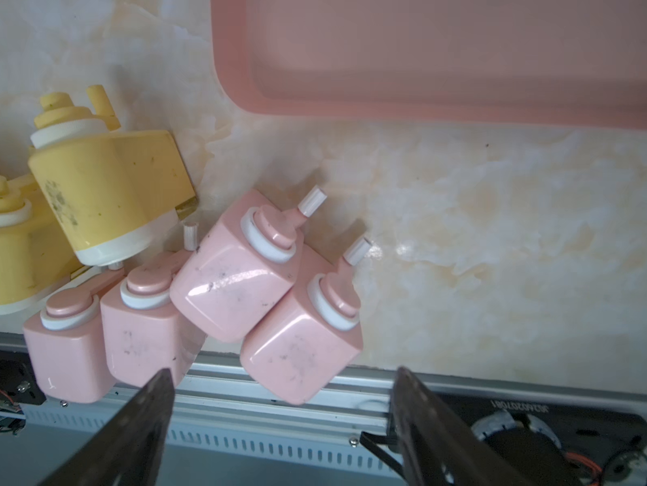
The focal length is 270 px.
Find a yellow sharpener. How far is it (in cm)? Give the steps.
Location: (113, 179)
Opposite edges: (46, 198), (169, 132)
Size in pixels = √((169 - 46)² + (198 - 132)²) = 140 px
Actual size ≈ 8.3 cm
Distance from the camera = focal length · actual size / size in pixels = 270 · 8.3 / 140 = 16.0 cm
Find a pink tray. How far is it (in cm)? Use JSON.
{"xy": [512, 61], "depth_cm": 15.9}
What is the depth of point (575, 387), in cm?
22.8
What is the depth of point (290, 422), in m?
0.294
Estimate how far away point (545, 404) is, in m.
0.234
